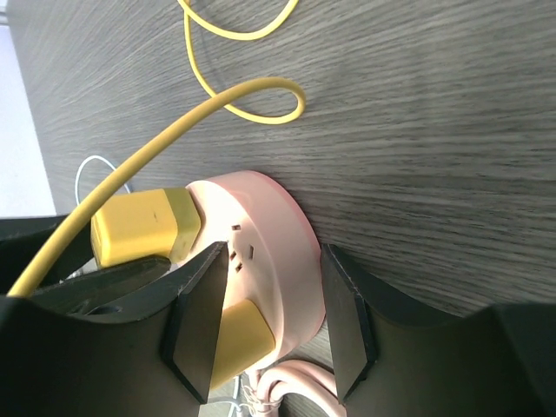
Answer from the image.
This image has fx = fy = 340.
1. How far away along the pointing direction is the socket at pixel (x=246, y=210) from the gripper fingertips?
1.0cm
2. Quick sanity check: is the yellow charger block at pixel (x=153, y=221) closer than 3.8cm to the end effector tips? Write 1 for yes and 0 for no.
0
3. how far left or right do the fingers have to go to be in line with the socket at pixel (x=246, y=210)
1.1cm to the left
